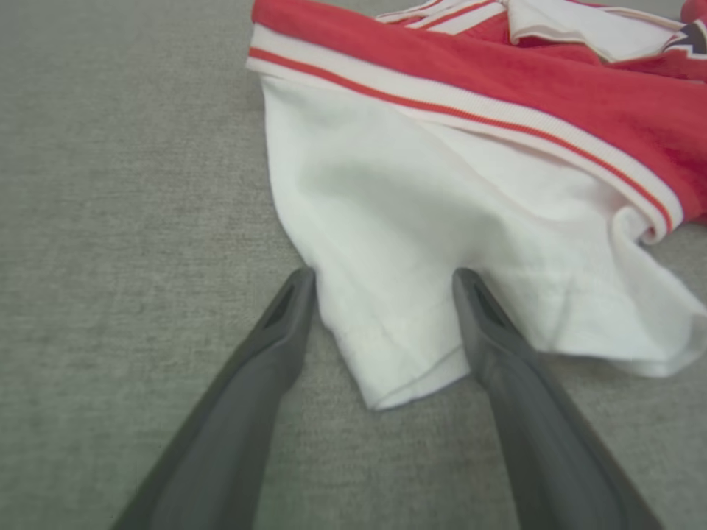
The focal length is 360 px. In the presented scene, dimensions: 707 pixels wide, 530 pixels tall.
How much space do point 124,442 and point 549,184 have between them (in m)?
0.134

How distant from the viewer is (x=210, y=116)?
148 mm

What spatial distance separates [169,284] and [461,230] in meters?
0.083

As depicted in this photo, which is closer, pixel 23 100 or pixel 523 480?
pixel 523 480

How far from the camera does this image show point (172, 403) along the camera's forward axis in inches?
3.61

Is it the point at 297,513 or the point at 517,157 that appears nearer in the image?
the point at 297,513

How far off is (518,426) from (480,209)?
0.051 metres

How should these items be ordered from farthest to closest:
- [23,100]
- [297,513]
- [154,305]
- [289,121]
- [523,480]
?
[23,100] → [289,121] → [154,305] → [297,513] → [523,480]

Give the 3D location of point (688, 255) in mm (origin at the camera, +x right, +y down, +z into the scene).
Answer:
(118, -3, 112)

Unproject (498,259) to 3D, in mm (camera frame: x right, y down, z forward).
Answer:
(37, -1, 89)

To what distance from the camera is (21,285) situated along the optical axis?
10.8cm

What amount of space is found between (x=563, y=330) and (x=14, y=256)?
0.502 feet

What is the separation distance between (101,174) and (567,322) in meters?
0.152

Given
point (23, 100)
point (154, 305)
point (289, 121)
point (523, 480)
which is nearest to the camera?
point (523, 480)

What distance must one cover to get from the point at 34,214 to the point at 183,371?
77 millimetres

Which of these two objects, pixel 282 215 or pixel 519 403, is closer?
pixel 519 403

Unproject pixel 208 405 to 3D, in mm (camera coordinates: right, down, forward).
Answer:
(-25, 24, 65)

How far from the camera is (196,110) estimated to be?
0.495 feet

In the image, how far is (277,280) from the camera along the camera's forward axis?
0.108 meters

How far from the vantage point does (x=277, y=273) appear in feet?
0.359

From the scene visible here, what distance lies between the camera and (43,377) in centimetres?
9.5

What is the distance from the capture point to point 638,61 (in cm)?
12.7

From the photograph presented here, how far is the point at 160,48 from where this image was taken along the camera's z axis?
0.606ft
